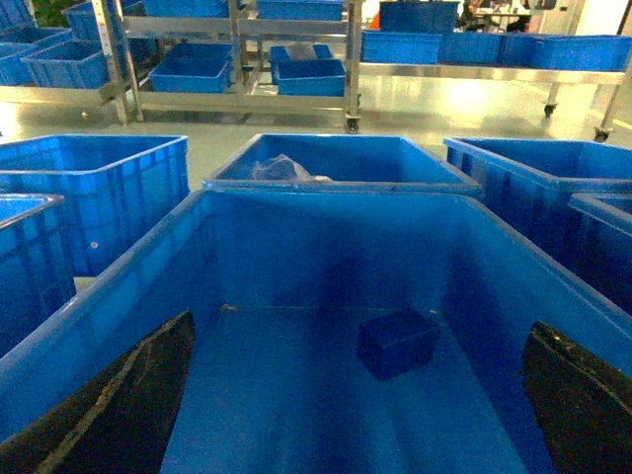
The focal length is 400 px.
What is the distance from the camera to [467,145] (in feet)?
2.603

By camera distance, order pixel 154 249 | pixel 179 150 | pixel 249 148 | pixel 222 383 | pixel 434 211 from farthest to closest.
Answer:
pixel 179 150 → pixel 249 148 → pixel 434 211 → pixel 222 383 → pixel 154 249

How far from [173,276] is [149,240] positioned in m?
0.055

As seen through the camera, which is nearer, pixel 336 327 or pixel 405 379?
pixel 405 379

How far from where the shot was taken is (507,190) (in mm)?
617

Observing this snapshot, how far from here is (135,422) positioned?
76mm

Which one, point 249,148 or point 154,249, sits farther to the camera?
point 249,148

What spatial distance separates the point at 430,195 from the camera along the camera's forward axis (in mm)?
462

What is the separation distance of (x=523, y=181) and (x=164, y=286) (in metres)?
0.493

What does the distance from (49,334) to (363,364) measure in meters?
0.297

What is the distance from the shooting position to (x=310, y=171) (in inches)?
36.68

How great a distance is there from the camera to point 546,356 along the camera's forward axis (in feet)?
0.294

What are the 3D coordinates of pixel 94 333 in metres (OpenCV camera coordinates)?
(-0.135, 0.051, 0.231)

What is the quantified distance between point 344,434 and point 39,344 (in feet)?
0.816

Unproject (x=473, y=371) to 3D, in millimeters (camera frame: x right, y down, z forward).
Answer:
(150, 129, 404)

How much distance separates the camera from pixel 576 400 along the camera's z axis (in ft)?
0.265

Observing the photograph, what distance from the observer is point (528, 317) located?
30.9 cm

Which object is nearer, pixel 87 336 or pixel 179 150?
pixel 87 336

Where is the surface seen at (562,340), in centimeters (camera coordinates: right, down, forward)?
(5.4, 2.2, 9.1)

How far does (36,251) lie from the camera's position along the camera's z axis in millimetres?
389

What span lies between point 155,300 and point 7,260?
15.7 centimetres

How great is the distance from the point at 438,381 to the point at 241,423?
0.193 metres

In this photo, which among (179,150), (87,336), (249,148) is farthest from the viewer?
(179,150)
